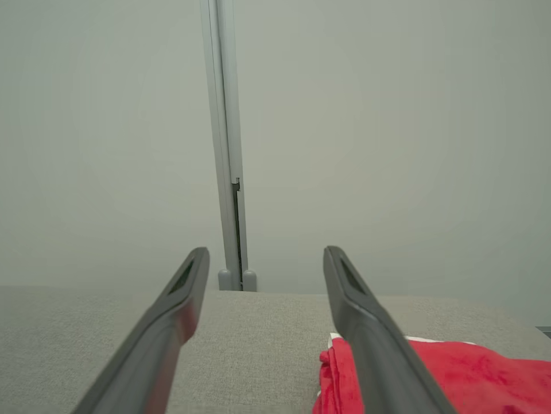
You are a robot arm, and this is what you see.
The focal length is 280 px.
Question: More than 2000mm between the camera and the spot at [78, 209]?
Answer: No.

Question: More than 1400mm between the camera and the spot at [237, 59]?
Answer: No.

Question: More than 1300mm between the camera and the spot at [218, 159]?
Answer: No.

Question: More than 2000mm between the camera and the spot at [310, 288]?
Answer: No.

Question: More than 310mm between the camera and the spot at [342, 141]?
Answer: Yes.

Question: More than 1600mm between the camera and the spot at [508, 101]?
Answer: No.

